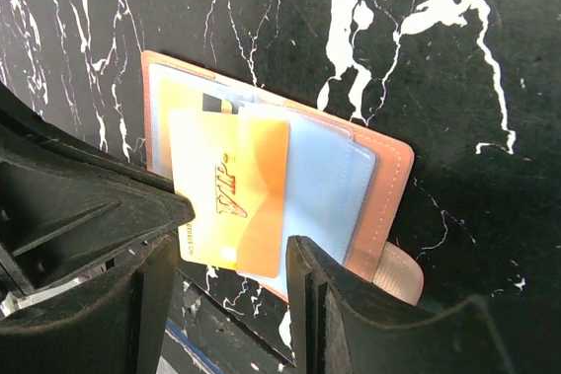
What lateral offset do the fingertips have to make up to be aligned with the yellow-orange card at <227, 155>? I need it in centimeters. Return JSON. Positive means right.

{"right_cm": -0.2}

